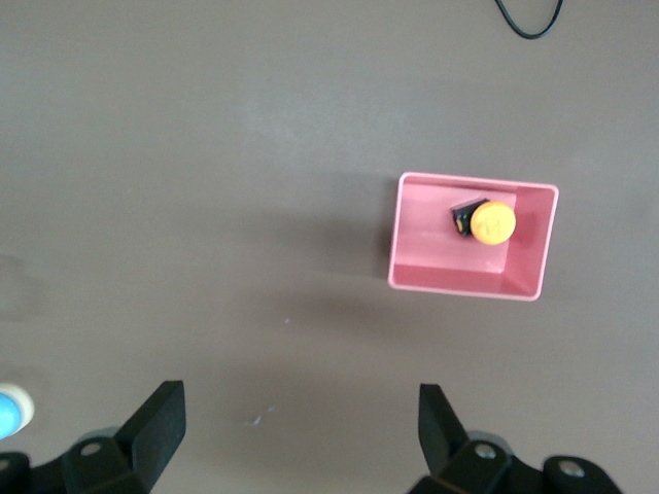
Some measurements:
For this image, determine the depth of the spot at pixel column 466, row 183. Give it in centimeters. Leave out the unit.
39.0
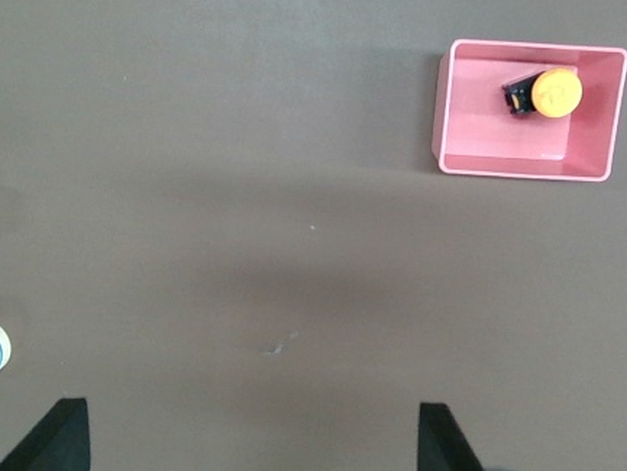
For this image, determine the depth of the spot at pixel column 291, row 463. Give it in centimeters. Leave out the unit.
62.4
